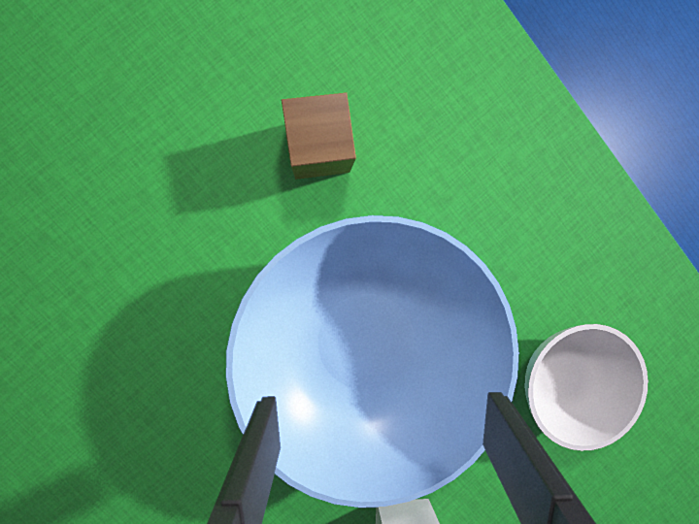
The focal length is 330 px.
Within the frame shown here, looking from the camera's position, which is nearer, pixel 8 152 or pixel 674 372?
pixel 8 152

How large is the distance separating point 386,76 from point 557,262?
0.555 ft

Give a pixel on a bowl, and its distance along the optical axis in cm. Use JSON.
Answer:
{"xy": [373, 358], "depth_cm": 21.6}

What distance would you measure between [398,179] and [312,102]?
7.2cm

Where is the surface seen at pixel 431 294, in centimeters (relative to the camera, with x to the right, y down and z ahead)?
(5.2, 2.0, 21.0)

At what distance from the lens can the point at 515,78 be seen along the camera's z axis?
22.1 cm

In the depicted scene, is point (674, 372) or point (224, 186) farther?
point (674, 372)

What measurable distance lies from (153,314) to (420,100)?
0.22 metres

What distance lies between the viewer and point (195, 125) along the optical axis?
0.20 m

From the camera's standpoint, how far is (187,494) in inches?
8.35

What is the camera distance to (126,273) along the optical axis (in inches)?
7.98

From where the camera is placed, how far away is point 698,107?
3.647 ft

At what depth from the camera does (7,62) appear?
0.19m

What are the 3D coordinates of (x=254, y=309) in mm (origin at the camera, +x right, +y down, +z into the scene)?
(-50, 25, 176)

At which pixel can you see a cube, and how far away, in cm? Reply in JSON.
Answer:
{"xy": [319, 135], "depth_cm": 17.6}

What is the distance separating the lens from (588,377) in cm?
23.1

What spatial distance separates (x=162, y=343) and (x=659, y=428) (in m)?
0.35

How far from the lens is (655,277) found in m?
0.24

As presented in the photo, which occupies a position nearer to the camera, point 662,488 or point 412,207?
point 412,207
